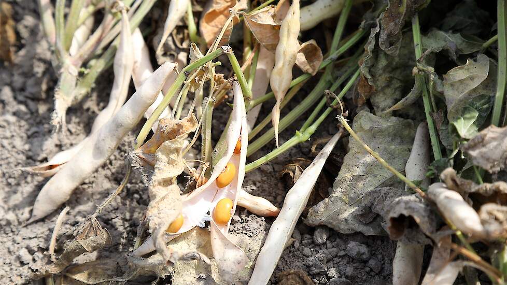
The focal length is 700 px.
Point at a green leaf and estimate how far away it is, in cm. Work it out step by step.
Location: (366, 176)
Edge pixels: (338, 230), (397, 118)
Apparent span = sqrt((397 - 338)**2 + (230 - 118)**2) = 127 px
True span ~ 6.6 cm
Distance from the camera = focal length * true span / apparent span = 700 * 6.6 / 127 = 36.4 cm
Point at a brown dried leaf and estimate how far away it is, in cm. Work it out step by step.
Location: (264, 26)
Edge pixels: (258, 10), (274, 51)
Apparent span = sqrt((274 - 258)**2 + (51 - 10)**2) = 44 px
True span ~ 2.4 cm
Distance from the camera = focal length * true span / apparent span = 700 * 2.4 / 44 = 38.2 cm
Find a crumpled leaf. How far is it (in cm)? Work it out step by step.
Location: (167, 183)
Edge pixels: (156, 250), (178, 121)
Apparent span = sqrt((178 - 156)**2 + (250 - 121)**2) = 131 px
True span ~ 6.3 cm
Distance from the camera = focal length * true span / apparent span = 700 * 6.3 / 131 = 33.7 cm
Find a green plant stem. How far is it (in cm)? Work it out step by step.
Location: (424, 90)
Edge pixels: (415, 14), (437, 159)
Apparent span = sqrt((437 - 415)**2 + (159 - 14)**2) = 147 px
True span ~ 7.6 cm
Distance from the camera = focal length * true span / apparent span = 700 * 7.6 / 147 = 36.2 cm
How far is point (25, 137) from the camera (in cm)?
42.2
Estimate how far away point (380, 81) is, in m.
0.380
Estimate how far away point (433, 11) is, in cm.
40.5
